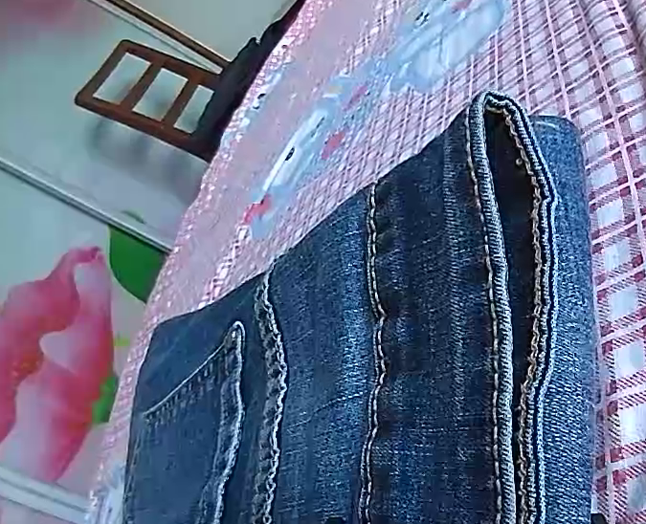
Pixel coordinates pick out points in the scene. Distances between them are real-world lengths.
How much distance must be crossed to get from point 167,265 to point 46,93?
1.391m

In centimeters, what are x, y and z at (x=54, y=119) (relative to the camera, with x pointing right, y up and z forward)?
(-87.8, 49.1, 174.0)

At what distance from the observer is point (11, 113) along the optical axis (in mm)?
1662

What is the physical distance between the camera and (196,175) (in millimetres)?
1938

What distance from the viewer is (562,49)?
208 millimetres

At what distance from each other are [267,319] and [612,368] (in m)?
0.108

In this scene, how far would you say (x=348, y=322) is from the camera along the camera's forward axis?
149 mm

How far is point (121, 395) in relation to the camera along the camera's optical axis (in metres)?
0.630

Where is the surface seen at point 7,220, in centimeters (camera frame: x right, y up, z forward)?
(-90.8, 16.3, 152.4)

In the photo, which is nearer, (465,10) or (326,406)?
(326,406)

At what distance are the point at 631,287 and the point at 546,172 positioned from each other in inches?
1.33

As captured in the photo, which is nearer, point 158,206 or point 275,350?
point 275,350

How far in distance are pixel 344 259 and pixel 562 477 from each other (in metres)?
0.085

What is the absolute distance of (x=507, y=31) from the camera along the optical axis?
10.26 inches

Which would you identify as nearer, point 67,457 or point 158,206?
point 67,457

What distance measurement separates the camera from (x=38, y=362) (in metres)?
1.405

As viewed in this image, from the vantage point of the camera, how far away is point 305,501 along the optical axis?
13.9cm

